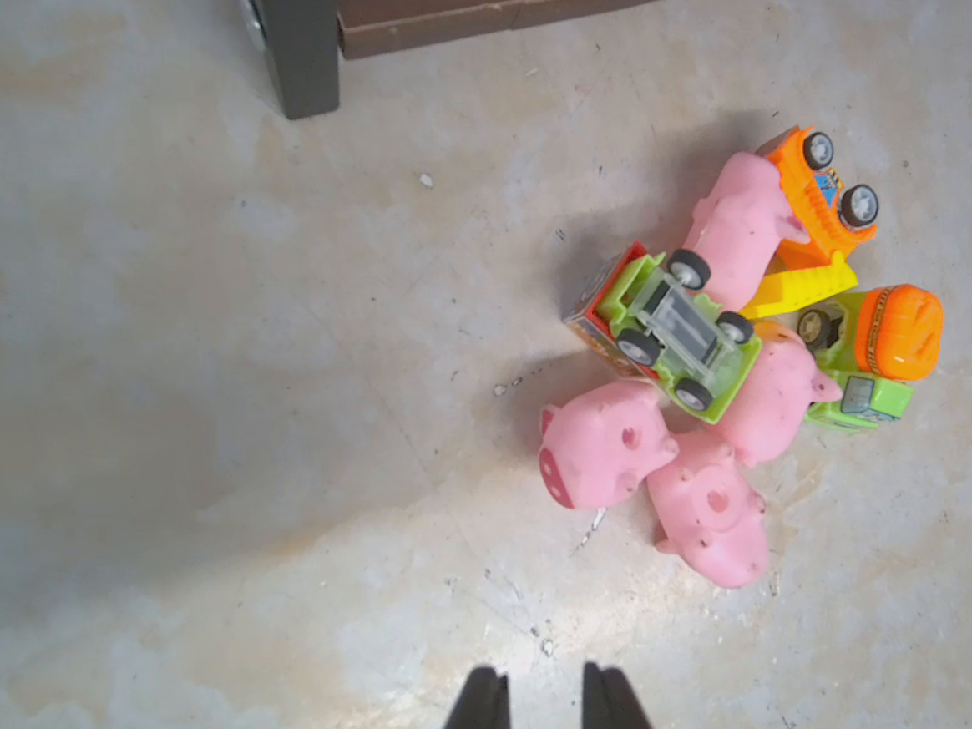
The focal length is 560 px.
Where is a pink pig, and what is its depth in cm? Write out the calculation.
Pixel: (608, 442)
Opposite edges: (585, 392), (624, 499)
Size in pixels = sqrt((624 - 585)^2 + (499 - 392)^2) = 114 px
Actual size: about 3.0 cm
Distance from the camera = focal length * actual size / size in pixels = 560 * 3.0 / 114 = 14.7 cm
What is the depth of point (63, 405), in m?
0.138
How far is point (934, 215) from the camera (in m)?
0.236
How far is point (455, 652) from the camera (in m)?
0.168
